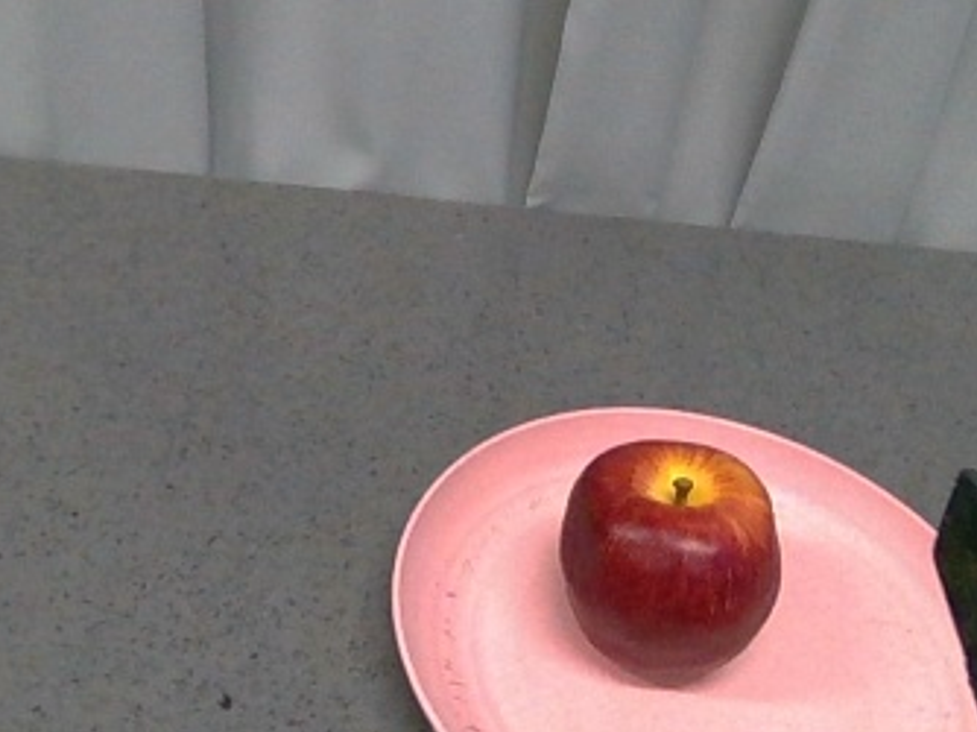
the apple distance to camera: 39.4 cm
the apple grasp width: 7.4 cm
